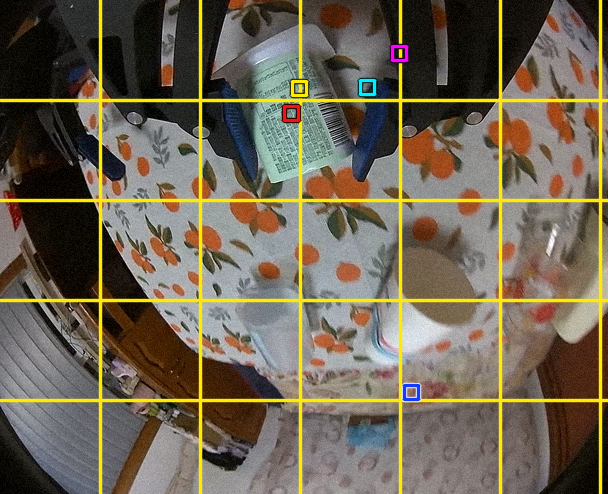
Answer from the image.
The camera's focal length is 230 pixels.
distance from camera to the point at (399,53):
4 centimeters
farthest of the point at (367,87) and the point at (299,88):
The point at (367,87)
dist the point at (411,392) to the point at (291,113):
112 centimeters
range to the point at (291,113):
9 centimeters
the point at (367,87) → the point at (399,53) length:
9 centimeters
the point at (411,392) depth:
78 centimeters
